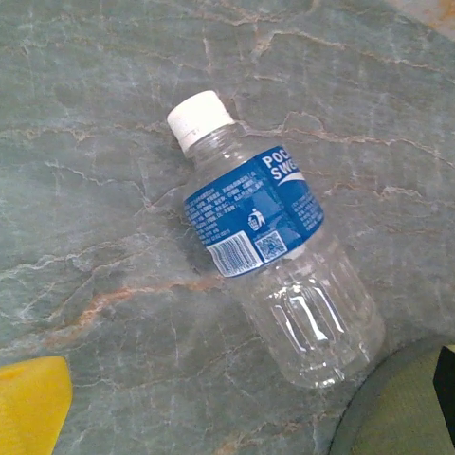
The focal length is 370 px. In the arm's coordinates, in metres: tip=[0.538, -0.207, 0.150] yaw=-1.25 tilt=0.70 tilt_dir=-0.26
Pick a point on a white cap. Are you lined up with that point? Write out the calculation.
White cap: pixel (201, 114)
Going straight down, the gripper lands at: (158, 314)
Offset right in the image ~ 0.012 m
Offset up in the image ~ 0.102 m
Image right, in the arm's axes = (cos(yaw), sin(yaw)) = (cos(-1.25), sin(-1.25)) = (0.315, -0.949)
Image up, in the arm's axes = (-sin(yaw), cos(yaw)) = (0.949, 0.315)
Move = offset right * image right + offset up * image up = 0.012 * (0.315, -0.949) + 0.102 * (0.949, 0.315) = (0.101, 0.021) m
Goal = tip + move = (0.538, -0.207) + (0.101, 0.021) = (0.639, -0.186) m
Length of the move = sqrt(0.101**2 + 0.021**2) = 0.103 m
Lined up (within 0.02 m)? 0.103 >= 0.02, so no
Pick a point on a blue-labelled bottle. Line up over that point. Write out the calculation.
Blue-labelled bottle: pixel (254, 212)
Going straight down, the gripper lands at: (158, 314)
Offset right in the image ~ 0.032 m
Offset up in the image ~ 0.051 m
Image right, in the arm's axes = (cos(yaw), sin(yaw)) = (cos(-1.25), sin(-1.25)) = (0.315, -0.949)
Image up, in the arm's axes = (-sin(yaw), cos(yaw)) = (0.949, 0.315)
Move = offset right * image right + offset up * image up = 0.032 * (0.315, -0.949) + 0.051 * (0.949, 0.315) = (0.058, -0.014) m
Goal = tip + move = (0.538, -0.207) + (0.058, -0.014) = (0.596, -0.221) m
Length of the move = sqrt(0.058**2 + (-0.014)**2) = 0.060 m
Lined up before the move (within 0.02 m)? 0.060 >= 0.02, so no
